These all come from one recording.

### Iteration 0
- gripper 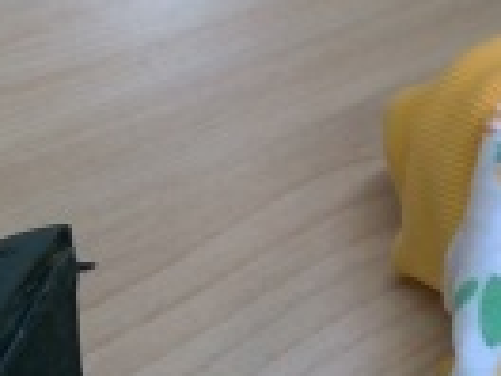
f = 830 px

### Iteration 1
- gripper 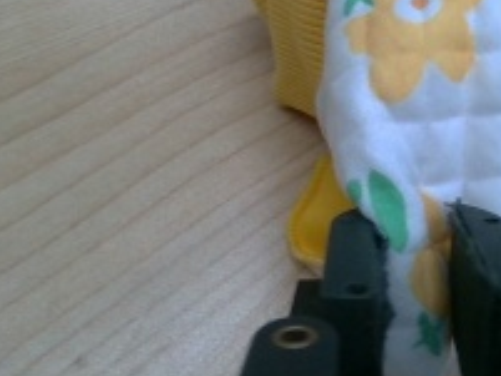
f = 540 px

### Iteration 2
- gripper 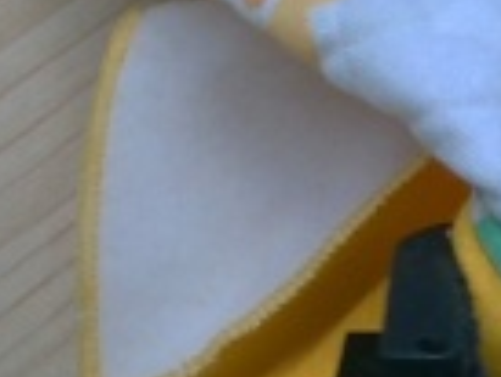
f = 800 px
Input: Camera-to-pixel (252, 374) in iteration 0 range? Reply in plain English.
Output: Roughly 20.3 centimeters.
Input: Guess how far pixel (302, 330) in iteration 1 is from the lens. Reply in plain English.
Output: Pixel (302, 330) in iteration 1 sits about 7.0 centimeters away.
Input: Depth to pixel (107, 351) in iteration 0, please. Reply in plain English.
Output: Around 20.3 centimeters.
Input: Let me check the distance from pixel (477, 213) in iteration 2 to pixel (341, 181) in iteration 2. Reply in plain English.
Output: They're about 2.0 centimeters apart.
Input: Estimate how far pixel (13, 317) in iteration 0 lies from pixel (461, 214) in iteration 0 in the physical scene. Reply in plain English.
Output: Around 13.3 centimeters.
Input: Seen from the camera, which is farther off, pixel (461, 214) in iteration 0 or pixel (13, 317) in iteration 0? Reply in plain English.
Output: Pixel (461, 214) in iteration 0 lies farther out.
